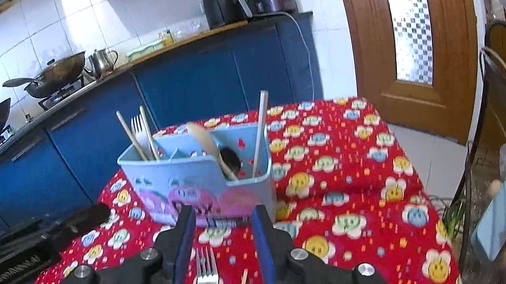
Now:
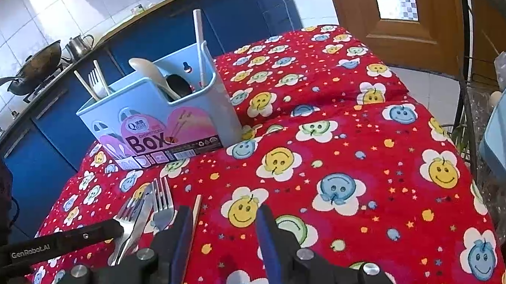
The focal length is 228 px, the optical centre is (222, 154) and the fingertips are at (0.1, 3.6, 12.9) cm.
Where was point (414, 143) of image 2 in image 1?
[422, 244]
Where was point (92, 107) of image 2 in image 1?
[141, 164]
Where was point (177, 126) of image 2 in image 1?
[228, 202]
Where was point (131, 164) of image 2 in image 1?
[167, 220]
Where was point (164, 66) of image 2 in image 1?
[219, 137]
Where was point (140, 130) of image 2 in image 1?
[189, 198]
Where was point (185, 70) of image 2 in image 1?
[239, 146]
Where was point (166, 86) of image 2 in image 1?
[220, 159]
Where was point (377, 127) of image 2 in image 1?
[396, 227]
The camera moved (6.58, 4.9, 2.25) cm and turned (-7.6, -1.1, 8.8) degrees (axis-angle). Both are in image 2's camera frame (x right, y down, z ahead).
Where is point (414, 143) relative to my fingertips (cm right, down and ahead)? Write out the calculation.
In image 1: (422, 244)
Lens distortion: too large to triangulate
Depth by eye ≈ 13.6 cm
Right of the camera ≈ 15.7 cm
Down from the camera ≈ -0.9 cm
From the fingertips = (right, down, depth) - fingertips = (15.7, -0.9, 13.6) - (0.1, 3.6, 12.9) = (15.6, -4.5, 0.7) cm
Between the fingers? no
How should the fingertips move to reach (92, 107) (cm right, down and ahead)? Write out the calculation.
In image 1: (141, 164)
Lens distortion: too large to triangulate
Depth by eye ≈ 24.0 cm
Right of the camera ≈ -15.6 cm
Down from the camera ≈ -5.7 cm
From the fingertips = (right, down, depth) - fingertips = (-15.6, -5.7, 24.0) - (0.1, 3.6, 12.9) = (-15.7, -9.3, 11.1) cm
Between the fingers? no
